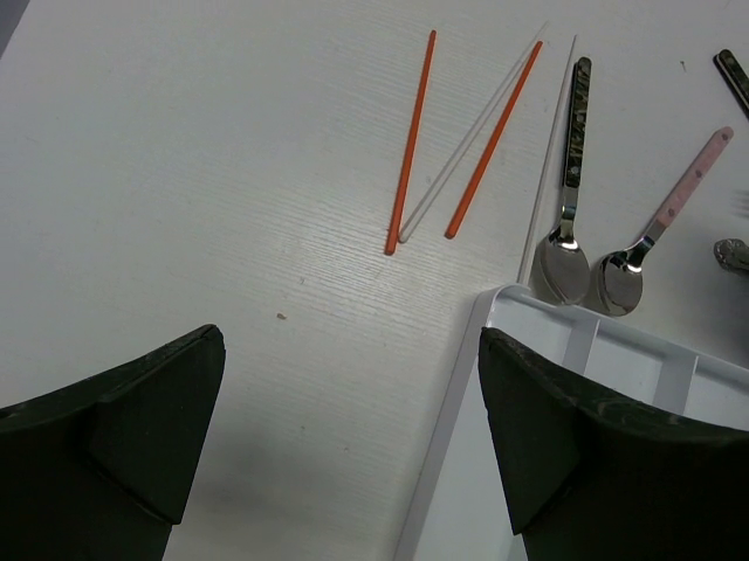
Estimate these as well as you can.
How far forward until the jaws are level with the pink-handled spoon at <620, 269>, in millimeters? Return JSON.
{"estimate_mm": 150}
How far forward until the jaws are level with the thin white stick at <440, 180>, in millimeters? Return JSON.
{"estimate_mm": 206}
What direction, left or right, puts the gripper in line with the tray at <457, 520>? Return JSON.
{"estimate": "right"}
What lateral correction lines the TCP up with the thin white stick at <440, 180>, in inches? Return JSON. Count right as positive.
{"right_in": 2.4}
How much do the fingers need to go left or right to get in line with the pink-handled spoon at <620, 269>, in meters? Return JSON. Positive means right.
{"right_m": 0.200}
